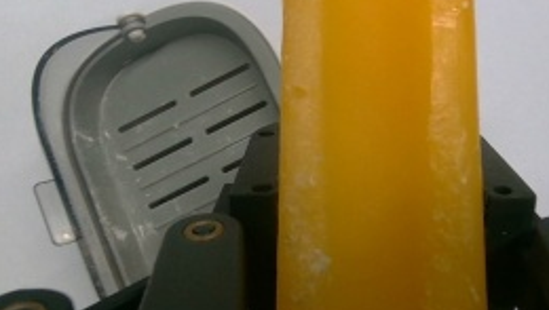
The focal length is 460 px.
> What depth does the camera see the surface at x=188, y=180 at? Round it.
Estimated at 7 in.
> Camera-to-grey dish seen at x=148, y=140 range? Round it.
Depth: 7 in.
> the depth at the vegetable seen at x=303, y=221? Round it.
I don't see the vegetable anywhere in the frame.
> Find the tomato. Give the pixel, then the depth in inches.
I don't see any tomato in this image.
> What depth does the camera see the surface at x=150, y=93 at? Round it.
Close to 7 in.
